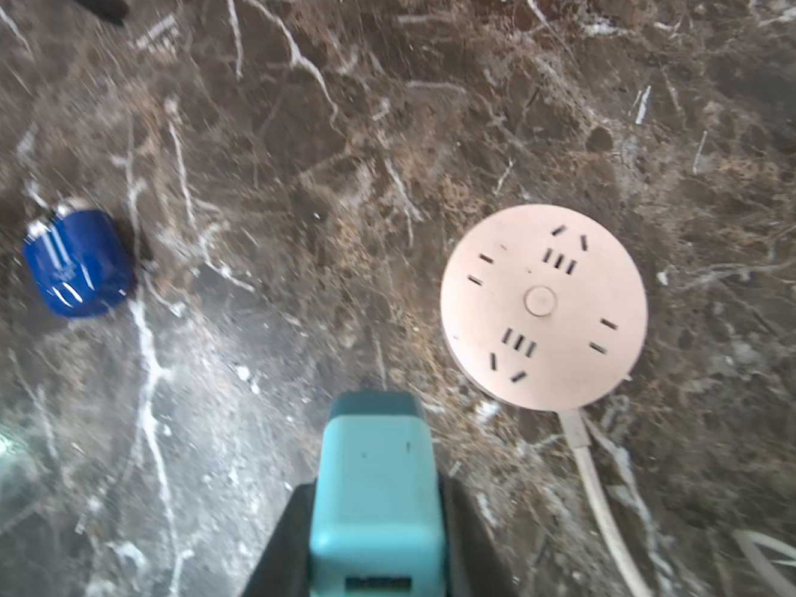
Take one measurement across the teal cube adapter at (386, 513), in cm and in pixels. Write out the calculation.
Actual size ~ 2.4 cm
Edge pixels: (312, 513), (443, 513)
Apparent size = 443 - 312 = 131 px
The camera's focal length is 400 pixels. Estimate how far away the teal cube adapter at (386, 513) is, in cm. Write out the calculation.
Distance from the camera = focal length * actual size / apparent size = 400 * 2.4 / 131 = 7.3 cm
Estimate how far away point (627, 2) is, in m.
0.27
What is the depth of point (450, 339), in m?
0.21
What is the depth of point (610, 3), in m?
0.27
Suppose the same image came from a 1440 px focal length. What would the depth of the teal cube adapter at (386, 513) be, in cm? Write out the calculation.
Distance from the camera = focal length * actual size / apparent size = 1440 * 2.4 / 131 = 26.4 cm
